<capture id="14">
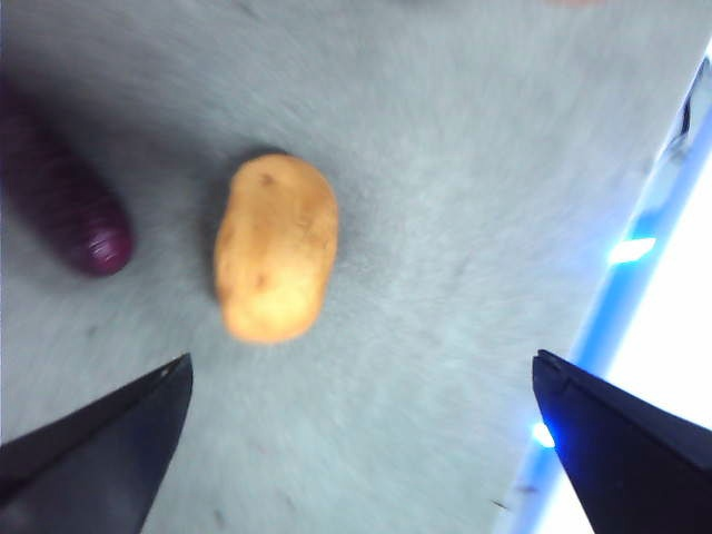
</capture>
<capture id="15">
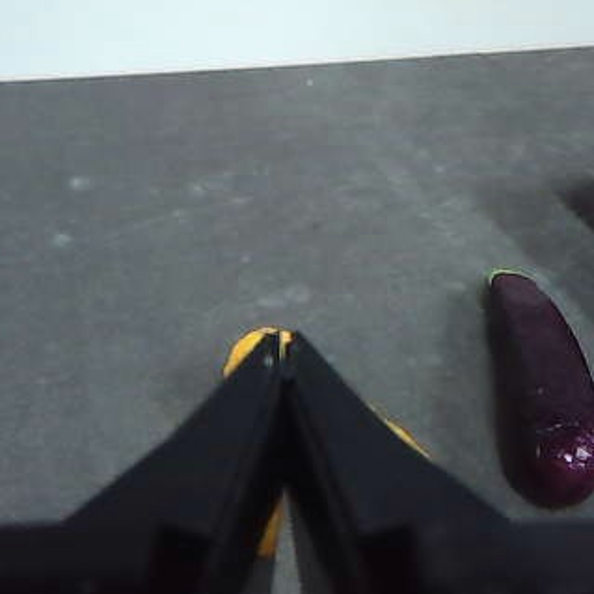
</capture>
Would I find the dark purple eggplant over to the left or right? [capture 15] right
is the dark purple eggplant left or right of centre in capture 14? left
